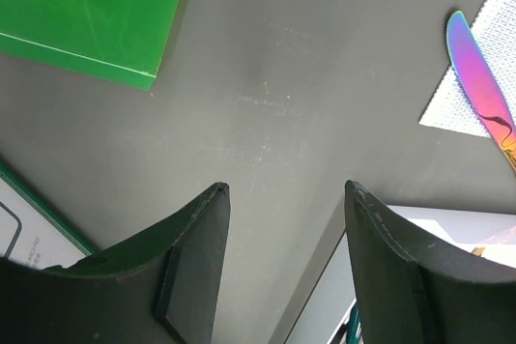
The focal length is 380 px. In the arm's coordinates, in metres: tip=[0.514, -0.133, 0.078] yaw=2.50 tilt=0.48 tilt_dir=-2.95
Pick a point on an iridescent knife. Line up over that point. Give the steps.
Iridescent knife: at (478, 83)
Going straight down, the gripper lands at: (251, 129)
Error right in the image ~ 0.135 m
Error up in the image ~ 0.010 m
Image right, in the arm's axes = (cos(yaw), sin(yaw)) = (cos(2.50), sin(2.50)) = (-0.801, 0.598)
Image up, in the arm's axes = (-sin(yaw), cos(yaw)) = (-0.598, -0.801)
Move = error right * image right + error up * image up = 0.135 * (-0.801, 0.598) + 0.010 * (-0.598, -0.801) = (-0.114, 0.073) m
Target = tip + move = (0.514, -0.133) + (-0.114, 0.073) = (0.400, -0.060) m
Distance to move = sqrt((-0.114)**2 + 0.073**2) = 0.135 m
Lined up to begin with (within 0.02 m)? 0.135 >= 0.02, so no
